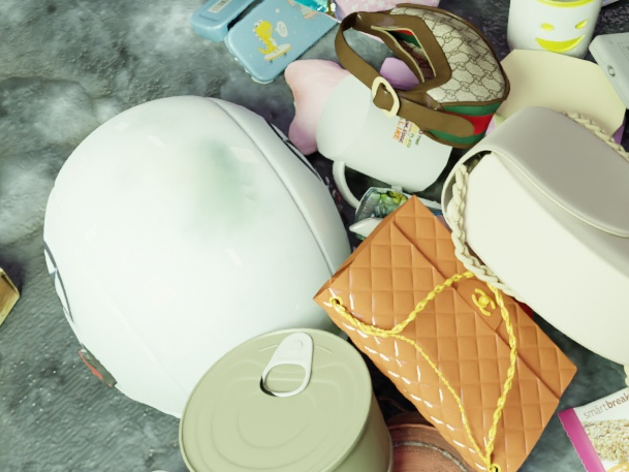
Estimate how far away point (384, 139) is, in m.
0.76
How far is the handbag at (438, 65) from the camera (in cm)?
77.6
